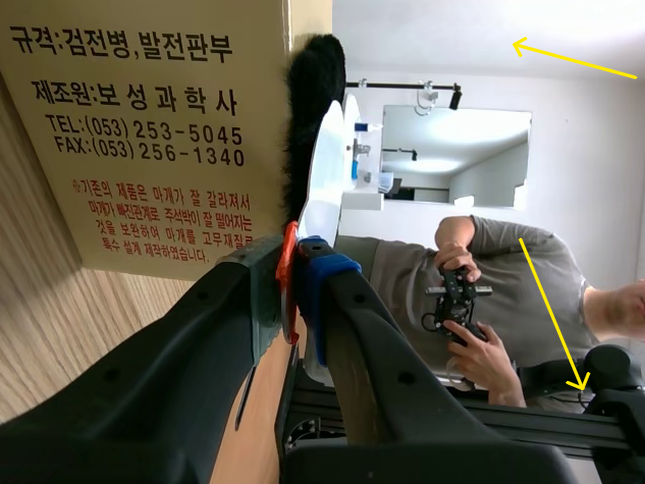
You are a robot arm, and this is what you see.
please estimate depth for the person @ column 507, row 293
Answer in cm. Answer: 92.3
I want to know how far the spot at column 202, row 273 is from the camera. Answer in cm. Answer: 16.9
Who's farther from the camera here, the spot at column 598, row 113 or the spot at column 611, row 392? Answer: spot at column 598, row 113
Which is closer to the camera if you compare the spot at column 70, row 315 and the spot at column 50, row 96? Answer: spot at column 50, row 96
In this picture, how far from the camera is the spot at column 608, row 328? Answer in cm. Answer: 87.5
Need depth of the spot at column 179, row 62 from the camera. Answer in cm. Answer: 12.0
